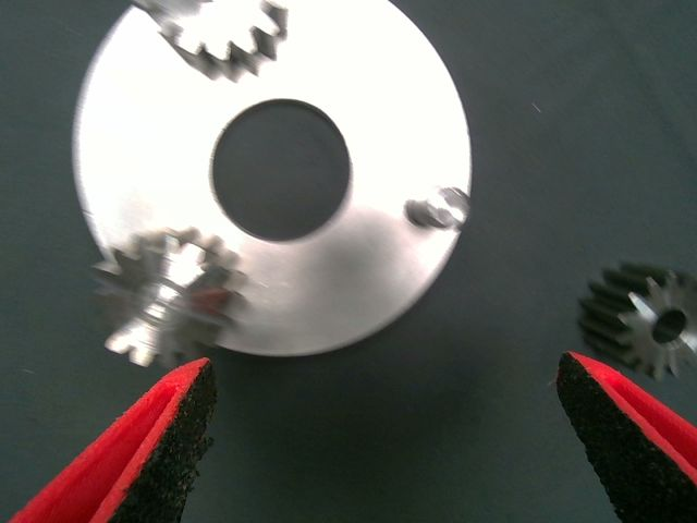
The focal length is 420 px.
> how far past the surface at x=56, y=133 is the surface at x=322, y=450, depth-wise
Approximately 3.4 centimetres.
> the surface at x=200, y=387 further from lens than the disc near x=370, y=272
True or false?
False.
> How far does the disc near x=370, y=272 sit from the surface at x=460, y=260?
Approximately 3.7 centimetres.
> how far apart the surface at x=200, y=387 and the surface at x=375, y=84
Approximately 11.6 centimetres.
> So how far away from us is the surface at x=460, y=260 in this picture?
Approximately 16.9 centimetres.
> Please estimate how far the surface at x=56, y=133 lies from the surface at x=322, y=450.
Approximately 15.6 centimetres.
